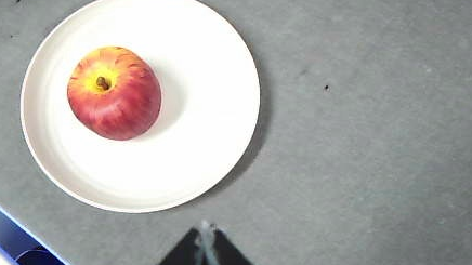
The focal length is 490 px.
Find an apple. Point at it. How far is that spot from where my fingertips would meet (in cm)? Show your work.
Where the fingertips would meet: at (209, 238), depth ≈ 13.4 cm
Apple: at (113, 89), depth ≈ 36.9 cm
Ahead = object depth − fingertip depth = 36.9 − 13.4 = 23.5 cm
Right of the fingertips ≈ -7.3 cm
Down from the fingertips ≈ -6.8 cm
Distance = √(ahead² + right² + down²) = √(23.5² + (-7.3)² + (-6.8)²) = 25.5 cm
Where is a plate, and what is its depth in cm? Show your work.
Location: (159, 170)
Edge pixels: (21, 102), (259, 102)
Size in the image = 259 − 21 = 238 px
True size ≈ 20.2 cm
Depth = focal length × true size ÷ size in the image = 490 × 20.2 ÷ 238 = 41.6 cm
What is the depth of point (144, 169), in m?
0.41
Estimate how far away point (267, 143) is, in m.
0.42
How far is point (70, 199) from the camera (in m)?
0.41
